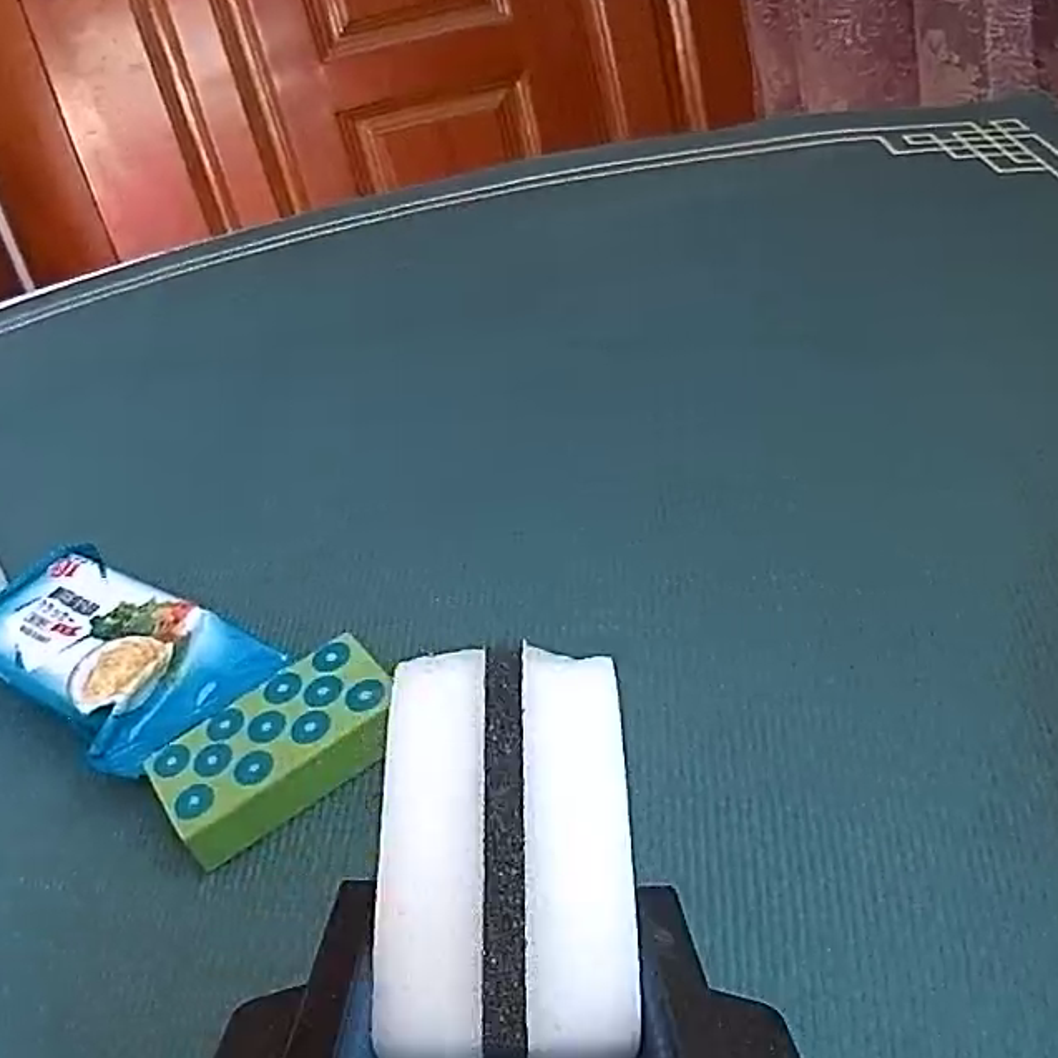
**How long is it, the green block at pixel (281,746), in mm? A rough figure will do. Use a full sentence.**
Judging from the image, the green block at pixel (281,746) is about 59 mm long.

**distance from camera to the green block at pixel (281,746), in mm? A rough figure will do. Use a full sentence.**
The green block at pixel (281,746) appears at a camera distance of 225 mm.

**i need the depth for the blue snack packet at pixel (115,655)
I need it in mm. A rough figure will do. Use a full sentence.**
The depth of the blue snack packet at pixel (115,655) is 250 mm.

